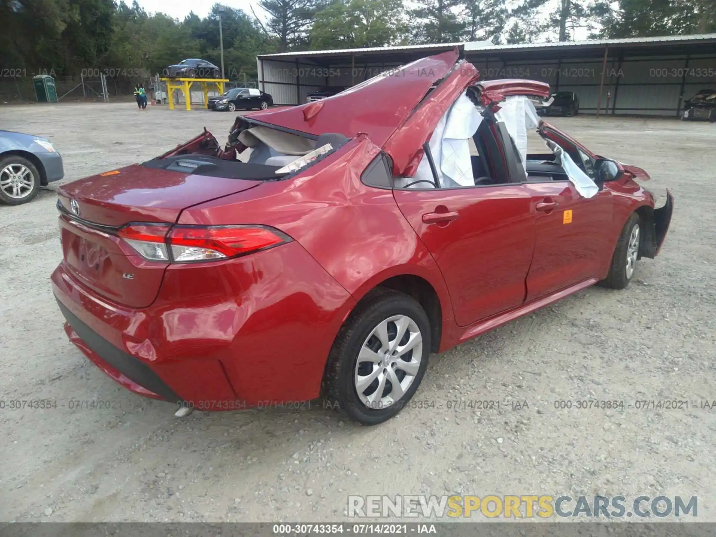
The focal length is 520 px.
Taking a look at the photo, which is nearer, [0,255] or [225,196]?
[225,196]

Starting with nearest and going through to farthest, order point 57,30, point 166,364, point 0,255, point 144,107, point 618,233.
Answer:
point 166,364
point 618,233
point 0,255
point 144,107
point 57,30

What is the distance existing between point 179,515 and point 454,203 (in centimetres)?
199

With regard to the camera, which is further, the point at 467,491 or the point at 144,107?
the point at 144,107

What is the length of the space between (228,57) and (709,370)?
68187 millimetres

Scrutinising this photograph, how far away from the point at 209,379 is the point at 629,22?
53.2 m

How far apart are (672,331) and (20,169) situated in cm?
826

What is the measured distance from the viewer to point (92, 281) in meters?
2.42

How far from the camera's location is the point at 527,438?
268 cm

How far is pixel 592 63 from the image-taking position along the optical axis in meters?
33.5

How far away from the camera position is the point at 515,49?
3045cm

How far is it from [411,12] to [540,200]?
190 ft

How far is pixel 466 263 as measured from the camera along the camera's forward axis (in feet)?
9.52

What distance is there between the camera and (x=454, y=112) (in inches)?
124

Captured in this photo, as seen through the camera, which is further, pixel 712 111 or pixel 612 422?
pixel 712 111

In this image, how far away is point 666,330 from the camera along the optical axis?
3.86 metres

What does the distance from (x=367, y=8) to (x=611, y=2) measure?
24.4 meters

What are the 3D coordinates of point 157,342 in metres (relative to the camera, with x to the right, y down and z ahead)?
(-0.80, 0.29, 2.07)

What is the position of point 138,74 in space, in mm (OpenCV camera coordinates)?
(-20295, -17916, 48188)

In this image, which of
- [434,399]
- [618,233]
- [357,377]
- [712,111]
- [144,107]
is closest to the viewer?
[357,377]

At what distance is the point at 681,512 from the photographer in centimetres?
224

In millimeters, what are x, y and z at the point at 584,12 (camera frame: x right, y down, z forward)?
(21162, -23874, 48594)

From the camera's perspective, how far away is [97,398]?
2977 mm
